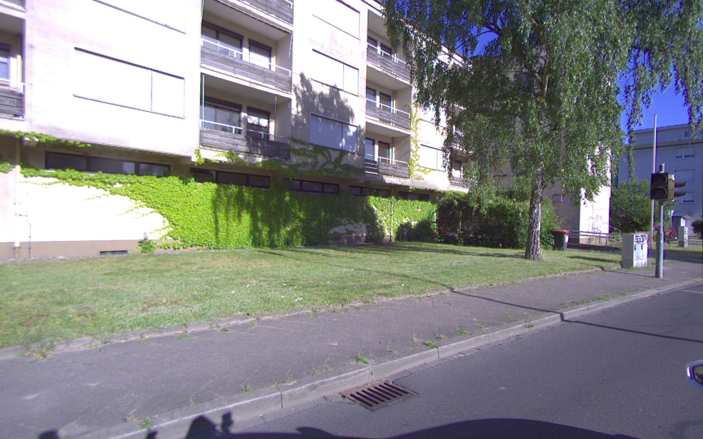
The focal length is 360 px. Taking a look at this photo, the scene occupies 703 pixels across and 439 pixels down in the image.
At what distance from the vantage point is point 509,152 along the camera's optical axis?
11660mm

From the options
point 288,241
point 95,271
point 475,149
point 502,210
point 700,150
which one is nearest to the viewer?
point 95,271

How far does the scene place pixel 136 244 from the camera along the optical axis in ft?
41.0

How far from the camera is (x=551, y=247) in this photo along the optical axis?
57.1 feet

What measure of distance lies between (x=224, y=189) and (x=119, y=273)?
7.29 meters

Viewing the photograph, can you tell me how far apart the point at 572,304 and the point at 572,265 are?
16.3 feet

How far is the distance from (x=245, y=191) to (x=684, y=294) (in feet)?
46.9

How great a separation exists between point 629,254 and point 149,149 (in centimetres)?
1639

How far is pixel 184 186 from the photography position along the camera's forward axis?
13.6 m

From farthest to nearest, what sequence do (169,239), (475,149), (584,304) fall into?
(169,239) > (475,149) > (584,304)

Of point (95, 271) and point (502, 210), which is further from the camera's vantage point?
point (502, 210)

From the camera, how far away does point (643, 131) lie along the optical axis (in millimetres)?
51671

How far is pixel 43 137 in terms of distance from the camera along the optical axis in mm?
9745

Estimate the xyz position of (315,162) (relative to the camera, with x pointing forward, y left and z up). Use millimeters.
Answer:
(16447, 1746, 2618)

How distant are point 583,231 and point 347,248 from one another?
701 inches

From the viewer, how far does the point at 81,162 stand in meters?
11.6

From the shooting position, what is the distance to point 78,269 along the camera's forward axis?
8326 mm

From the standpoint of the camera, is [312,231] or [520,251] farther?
[312,231]

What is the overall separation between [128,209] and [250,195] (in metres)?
4.58

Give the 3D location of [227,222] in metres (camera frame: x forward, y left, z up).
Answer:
(14.76, 5.20, -0.03)

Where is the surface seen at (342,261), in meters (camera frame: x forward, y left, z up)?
(10.54, 0.34, -1.11)

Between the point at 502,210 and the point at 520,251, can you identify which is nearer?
the point at 520,251

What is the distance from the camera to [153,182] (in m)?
12.7
